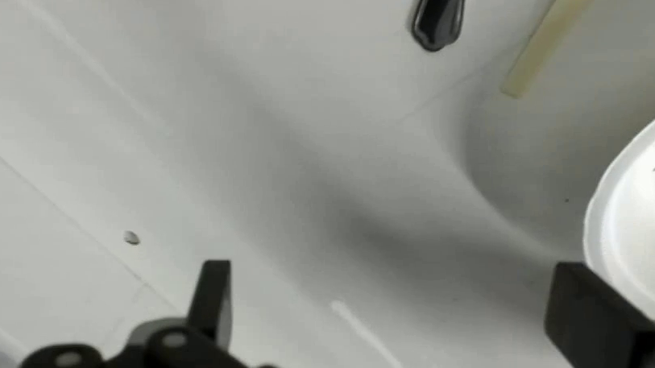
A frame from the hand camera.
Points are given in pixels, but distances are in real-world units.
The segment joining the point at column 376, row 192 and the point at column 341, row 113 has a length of 5.5 cm.
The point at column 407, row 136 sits 33.3 cm from the camera.
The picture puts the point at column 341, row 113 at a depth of 33.5 cm.
